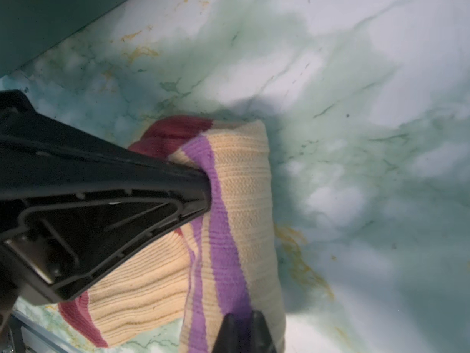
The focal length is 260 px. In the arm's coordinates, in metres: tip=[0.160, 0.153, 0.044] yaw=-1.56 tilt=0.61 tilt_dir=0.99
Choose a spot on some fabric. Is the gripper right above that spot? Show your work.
Fabric: pixel (211, 265)
Where the gripper would land: (274, 281)
Error right in the picture ≈ -0.013 m
Error up in the picture ≈ 0.018 m
Picture right, in the arm's axes = (cos(yaw), sin(yaw)) = (cos(-1.56), sin(-1.56)) = (0.011, -1.000)
Picture up, in the arm's axes = (-sin(yaw), cos(yaw)) = (1.000, 0.011)
Move = error right × picture right + error up × picture up = -0.013 × (0.011, -1.000) + 0.018 × (1.000, 0.011) = (0.018, 0.013) m
Goal = tip + move = (0.160, 0.153) + (0.018, 0.013) = (0.178, 0.166) m
Length of the move = √(0.018² + 0.013²) = 0.022 m
Lined up (within 0.02 m)? 0.022 ≥ 0.02, so no
